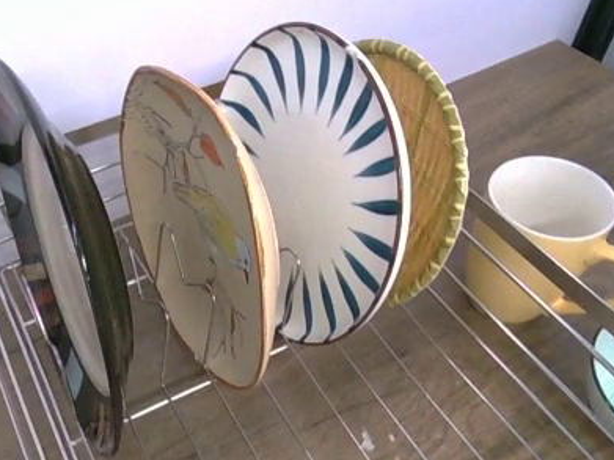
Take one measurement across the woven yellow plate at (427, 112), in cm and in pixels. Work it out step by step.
Actual size ≈ 14.0 cm
Edges: (405, 45), (434, 278)
Size in the image = √((434 - 405)² + (278 - 45)²) = 235 px
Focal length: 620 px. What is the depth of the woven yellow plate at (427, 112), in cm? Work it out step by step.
Distance from the camera = focal length · actual size / size in the image = 620 · 14.0 / 235 = 36.9 cm
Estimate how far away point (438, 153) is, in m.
0.36
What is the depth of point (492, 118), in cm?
61.6
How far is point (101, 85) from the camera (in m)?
0.46
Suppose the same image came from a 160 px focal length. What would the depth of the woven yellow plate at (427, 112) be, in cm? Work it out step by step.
Distance from the camera = focal length · actual size / size in the image = 160 · 14.0 / 235 = 9.5 cm
